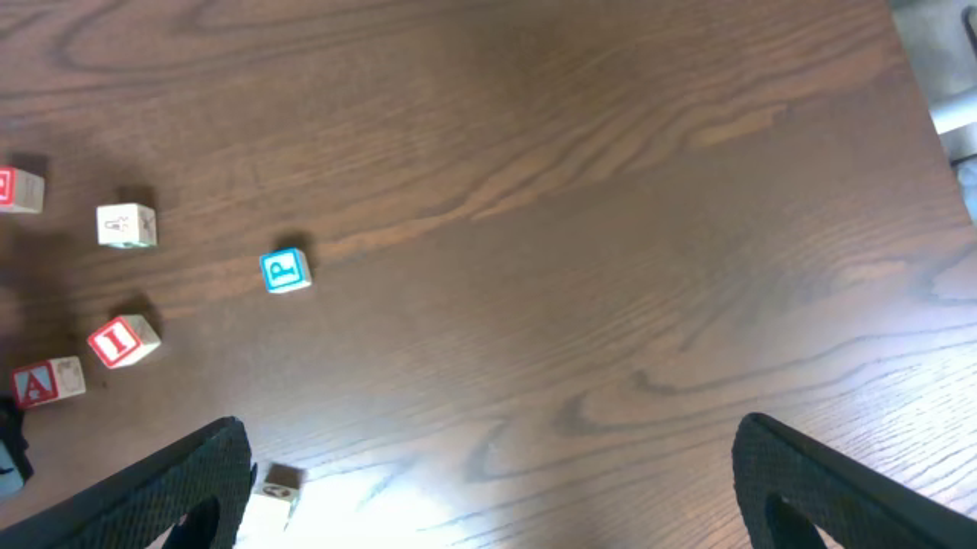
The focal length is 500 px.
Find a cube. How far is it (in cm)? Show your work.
Position in the image: (45, 380)
Opposite edges: (42, 362), (52, 401)
Span in pixels = √((52 − 42)² + (401 − 362)²) = 40 px
Actual span ≈ 3.0 cm
Depth = focal length × actual span / span in pixels = 500 × 3.0 / 40 = 37.5 cm
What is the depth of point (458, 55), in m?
0.465
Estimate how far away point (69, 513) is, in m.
0.061
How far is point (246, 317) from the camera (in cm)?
42.4
